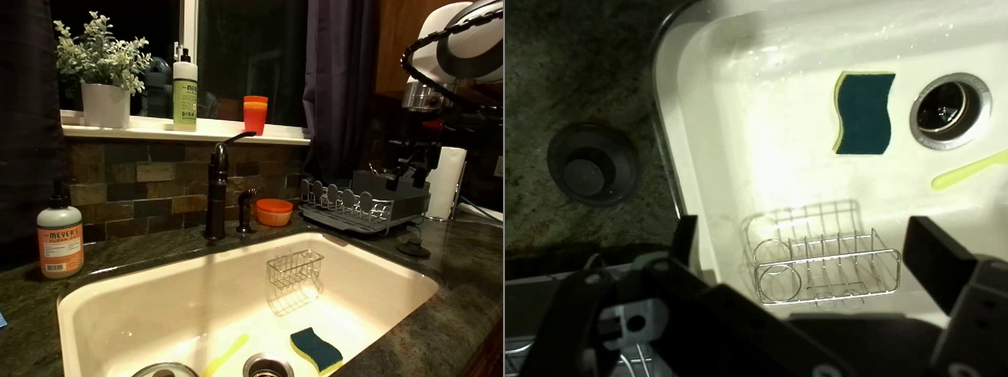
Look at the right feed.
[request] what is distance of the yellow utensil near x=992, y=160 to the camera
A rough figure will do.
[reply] around 60 centimeters
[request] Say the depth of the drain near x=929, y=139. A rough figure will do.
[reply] around 59 centimeters
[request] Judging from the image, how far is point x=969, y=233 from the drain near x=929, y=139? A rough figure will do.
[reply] around 18 centimeters
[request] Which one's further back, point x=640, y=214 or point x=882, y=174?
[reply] point x=882, y=174
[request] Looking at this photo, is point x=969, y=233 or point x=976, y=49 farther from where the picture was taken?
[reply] point x=969, y=233
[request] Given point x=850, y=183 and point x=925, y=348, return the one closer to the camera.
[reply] point x=925, y=348
